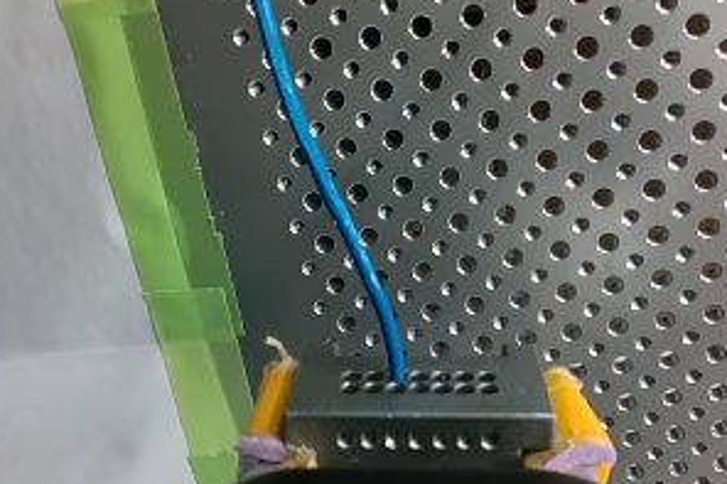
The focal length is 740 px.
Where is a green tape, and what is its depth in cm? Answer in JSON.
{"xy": [106, 1], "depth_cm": 28.5}
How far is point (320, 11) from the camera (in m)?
0.281
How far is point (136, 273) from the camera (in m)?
0.333
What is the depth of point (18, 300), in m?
0.346
